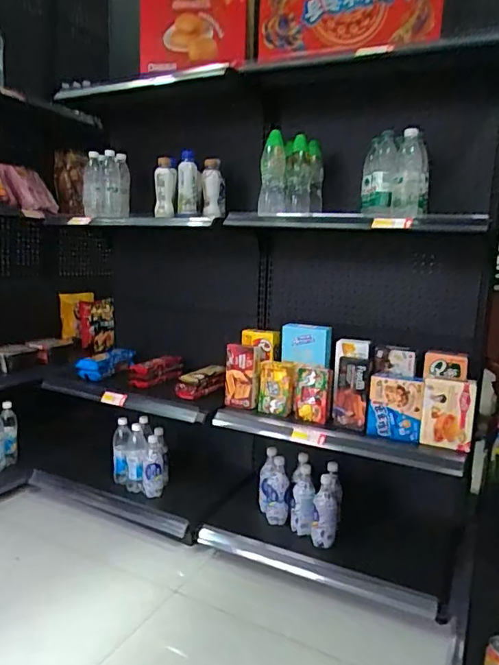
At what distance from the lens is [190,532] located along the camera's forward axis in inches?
57.76

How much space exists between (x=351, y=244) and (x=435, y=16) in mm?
608

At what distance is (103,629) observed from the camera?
1177 millimetres

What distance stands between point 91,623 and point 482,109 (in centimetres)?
162.4

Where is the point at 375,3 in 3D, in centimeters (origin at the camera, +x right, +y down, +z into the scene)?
(32.6, -84.6, 129.7)

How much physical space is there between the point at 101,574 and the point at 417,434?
2.980ft

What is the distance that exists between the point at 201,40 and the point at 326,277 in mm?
775

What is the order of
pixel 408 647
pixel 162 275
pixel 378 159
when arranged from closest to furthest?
pixel 408 647
pixel 378 159
pixel 162 275

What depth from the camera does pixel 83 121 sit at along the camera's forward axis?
1649 mm

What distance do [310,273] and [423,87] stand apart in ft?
1.914

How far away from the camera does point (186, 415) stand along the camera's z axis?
1462mm

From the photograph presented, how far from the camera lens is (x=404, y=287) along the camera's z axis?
150.6 cm

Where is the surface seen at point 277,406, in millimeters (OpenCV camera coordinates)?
(79, 210, 1435)

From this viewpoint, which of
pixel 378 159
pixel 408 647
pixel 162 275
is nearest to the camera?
pixel 408 647

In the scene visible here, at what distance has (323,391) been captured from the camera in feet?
4.493

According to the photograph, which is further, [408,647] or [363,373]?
[363,373]

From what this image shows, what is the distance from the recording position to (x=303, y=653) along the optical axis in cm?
112.0

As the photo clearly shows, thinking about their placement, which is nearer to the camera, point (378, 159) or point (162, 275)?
point (378, 159)

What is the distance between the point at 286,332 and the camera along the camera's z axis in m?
1.430

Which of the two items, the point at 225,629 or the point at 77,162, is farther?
the point at 77,162

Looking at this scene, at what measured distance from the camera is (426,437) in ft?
4.099

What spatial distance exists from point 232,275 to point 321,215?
0.395m

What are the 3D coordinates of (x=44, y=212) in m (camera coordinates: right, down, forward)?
(-0.704, -0.414, 1.734)
